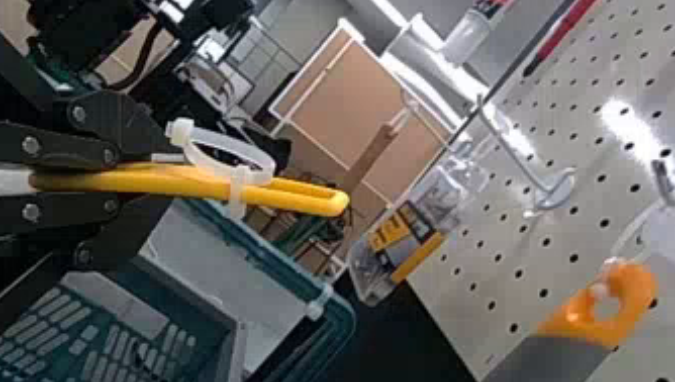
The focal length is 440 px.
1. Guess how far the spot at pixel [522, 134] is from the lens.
41.5 cm
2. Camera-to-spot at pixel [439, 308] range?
35.6 cm
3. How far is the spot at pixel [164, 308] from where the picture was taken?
37.0 cm
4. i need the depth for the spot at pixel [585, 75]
39.0 cm
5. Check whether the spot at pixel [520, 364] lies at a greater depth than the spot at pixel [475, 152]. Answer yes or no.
no
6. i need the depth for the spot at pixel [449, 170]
32.1 cm
